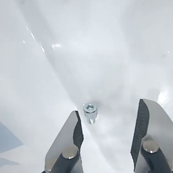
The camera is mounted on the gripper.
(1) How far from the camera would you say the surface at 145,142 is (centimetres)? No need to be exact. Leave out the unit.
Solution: 8
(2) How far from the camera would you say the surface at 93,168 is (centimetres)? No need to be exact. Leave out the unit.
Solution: 21
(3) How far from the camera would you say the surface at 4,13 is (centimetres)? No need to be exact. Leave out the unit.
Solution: 14
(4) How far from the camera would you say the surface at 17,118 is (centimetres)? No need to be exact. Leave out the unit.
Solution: 20
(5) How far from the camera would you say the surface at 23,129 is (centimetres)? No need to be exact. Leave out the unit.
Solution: 21
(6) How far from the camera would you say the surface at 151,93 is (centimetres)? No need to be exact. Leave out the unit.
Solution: 13
